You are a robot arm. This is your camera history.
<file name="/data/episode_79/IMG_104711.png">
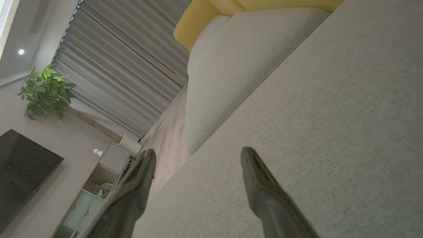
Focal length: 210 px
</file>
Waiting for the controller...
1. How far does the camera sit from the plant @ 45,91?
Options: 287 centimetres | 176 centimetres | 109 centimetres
287 centimetres
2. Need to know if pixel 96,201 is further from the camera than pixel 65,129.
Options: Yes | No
No
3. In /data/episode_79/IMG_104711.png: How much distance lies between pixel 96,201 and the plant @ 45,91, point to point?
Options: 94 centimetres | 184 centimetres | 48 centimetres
184 centimetres
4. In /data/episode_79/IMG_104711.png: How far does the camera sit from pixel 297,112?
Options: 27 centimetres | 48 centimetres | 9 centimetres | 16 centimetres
27 centimetres
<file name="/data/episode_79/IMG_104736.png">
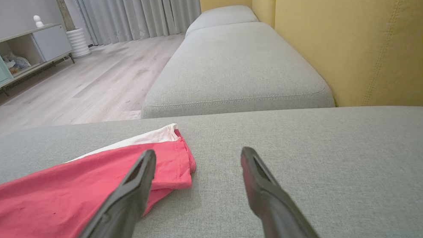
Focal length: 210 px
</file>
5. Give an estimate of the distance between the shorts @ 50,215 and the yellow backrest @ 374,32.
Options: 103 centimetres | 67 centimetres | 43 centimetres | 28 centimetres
67 centimetres
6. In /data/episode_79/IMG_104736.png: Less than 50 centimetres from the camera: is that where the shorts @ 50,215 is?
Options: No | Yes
Yes
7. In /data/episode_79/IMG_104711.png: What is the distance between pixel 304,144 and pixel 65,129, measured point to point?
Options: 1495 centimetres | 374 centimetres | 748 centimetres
374 centimetres
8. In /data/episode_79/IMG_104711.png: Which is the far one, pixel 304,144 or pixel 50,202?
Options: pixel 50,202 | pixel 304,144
pixel 50,202
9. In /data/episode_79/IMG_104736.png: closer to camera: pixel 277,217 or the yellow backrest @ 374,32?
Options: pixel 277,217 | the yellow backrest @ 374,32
pixel 277,217
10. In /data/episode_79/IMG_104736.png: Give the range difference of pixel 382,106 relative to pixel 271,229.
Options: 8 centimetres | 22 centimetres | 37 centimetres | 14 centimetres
37 centimetres
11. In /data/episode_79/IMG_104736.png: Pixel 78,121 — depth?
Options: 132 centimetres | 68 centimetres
132 centimetres
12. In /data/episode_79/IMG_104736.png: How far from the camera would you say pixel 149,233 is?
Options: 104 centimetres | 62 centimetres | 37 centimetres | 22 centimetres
22 centimetres
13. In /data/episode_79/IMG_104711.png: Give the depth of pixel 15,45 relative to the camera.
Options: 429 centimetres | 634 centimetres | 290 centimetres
290 centimetres
